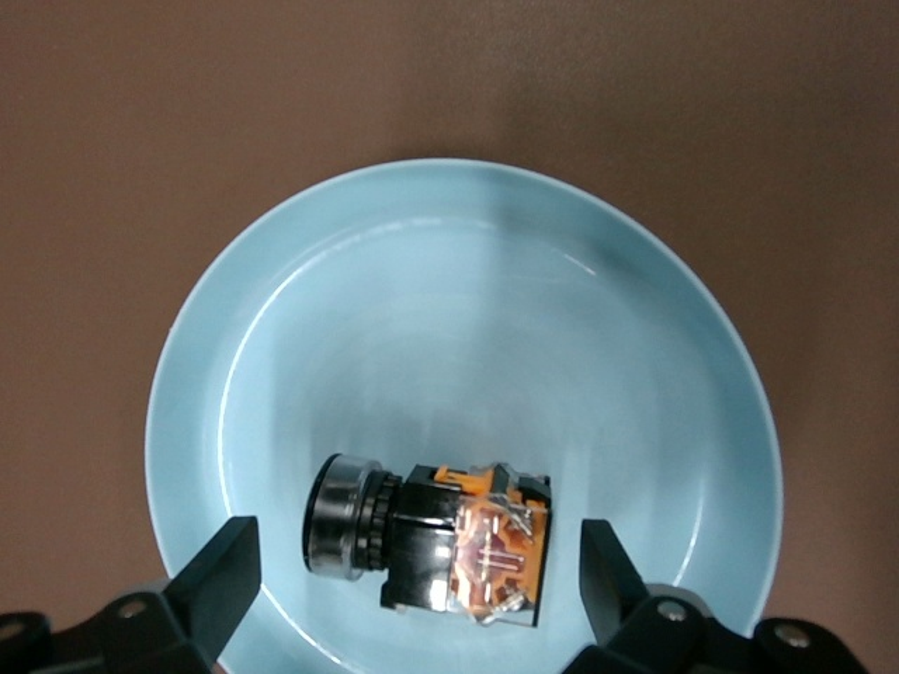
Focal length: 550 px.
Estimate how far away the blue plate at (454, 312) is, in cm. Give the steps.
True span ≈ 18.4 cm
Edges: (149, 417), (770, 417)
Span in the image = 770 - 149 = 621 px
Distance = focal length · true span / span in the image = 550 · 18.4 / 621 = 16.3 cm
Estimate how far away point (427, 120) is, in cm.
16.9
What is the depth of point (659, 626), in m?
0.099
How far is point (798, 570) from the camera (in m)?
0.157
